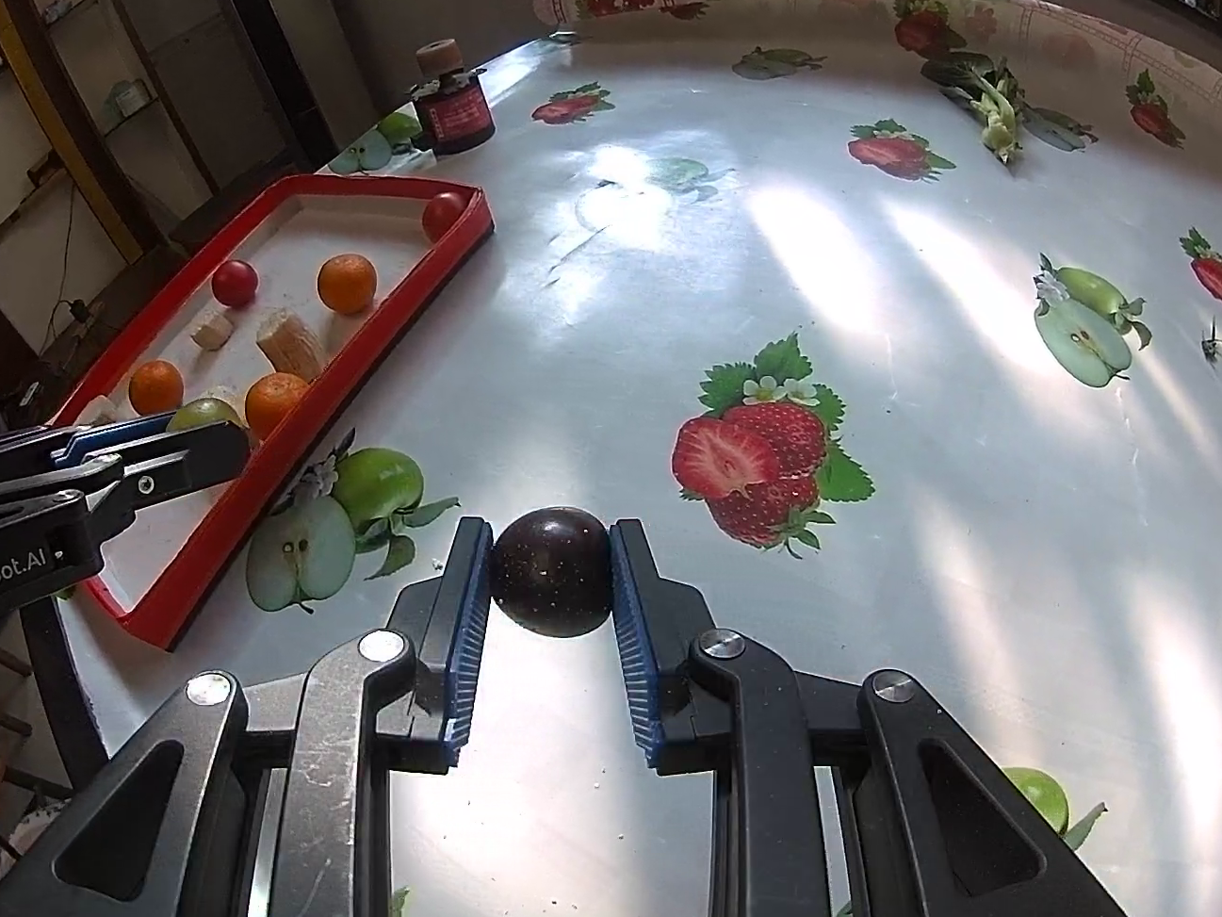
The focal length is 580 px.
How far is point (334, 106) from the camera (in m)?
1.784
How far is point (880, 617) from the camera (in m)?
0.151
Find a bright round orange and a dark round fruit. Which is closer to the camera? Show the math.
Bright round orange: pixel (344, 284), depth ≈ 30.1 cm
Dark round fruit: pixel (548, 564), depth ≈ 10.9 cm
Depths: 10.9 < 30.1
Closer: dark round fruit
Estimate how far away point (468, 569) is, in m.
0.100
